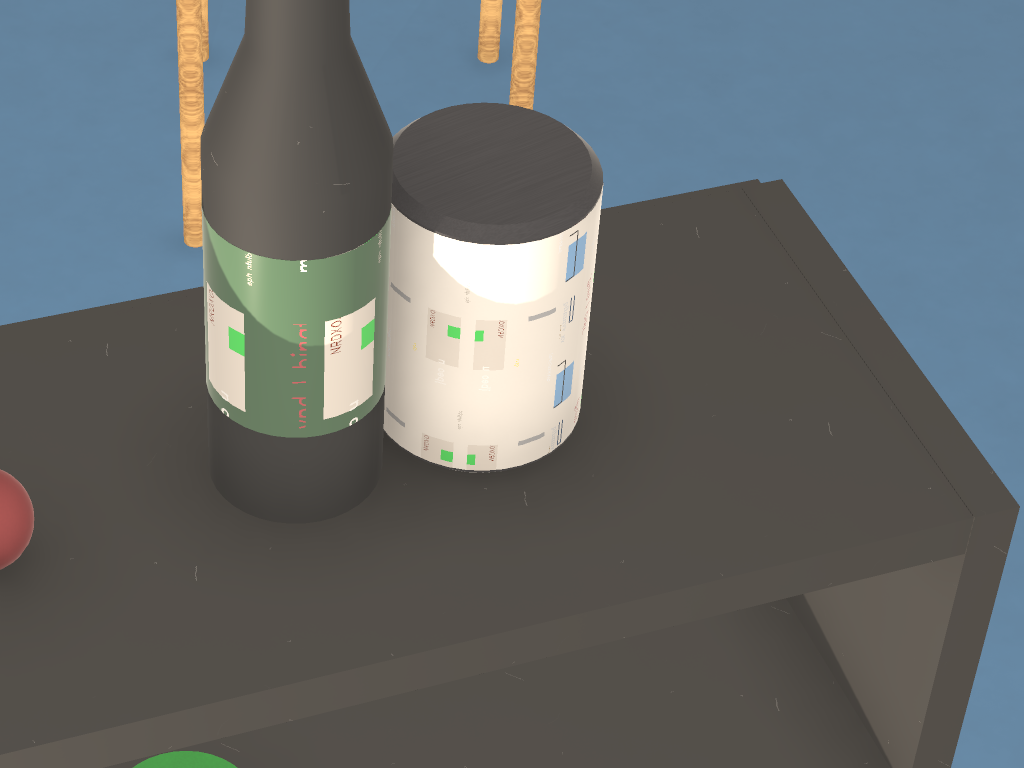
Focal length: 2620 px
line length the spot at pixel (787, 179) to the spot at pixel (198, 321) (cm): 239
line length the can at (489, 285) to the spot at pixel (915, 693) (cm): 25
line length the spot at pixel (176, 326) to the spot at pixel (912, 767) (cm): 32
